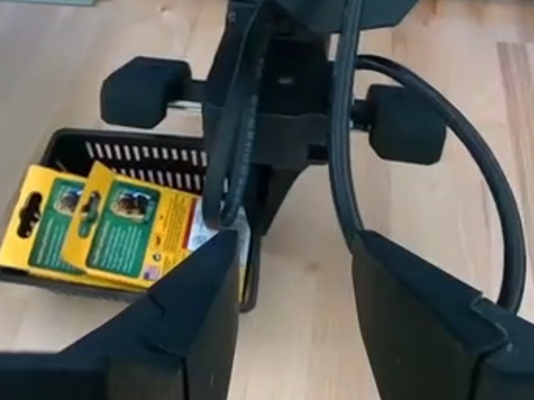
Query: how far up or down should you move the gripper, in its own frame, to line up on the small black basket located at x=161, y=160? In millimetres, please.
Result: down: 52 mm
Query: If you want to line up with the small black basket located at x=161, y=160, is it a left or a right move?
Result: left
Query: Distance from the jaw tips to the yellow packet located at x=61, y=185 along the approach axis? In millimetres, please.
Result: 170 mm
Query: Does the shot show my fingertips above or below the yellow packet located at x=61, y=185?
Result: below
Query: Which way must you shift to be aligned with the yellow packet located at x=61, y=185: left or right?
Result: left
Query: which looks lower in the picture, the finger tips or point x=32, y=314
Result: point x=32, y=314
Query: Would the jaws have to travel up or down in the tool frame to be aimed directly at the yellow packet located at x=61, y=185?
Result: down
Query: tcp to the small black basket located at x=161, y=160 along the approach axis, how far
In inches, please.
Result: 8.3 in
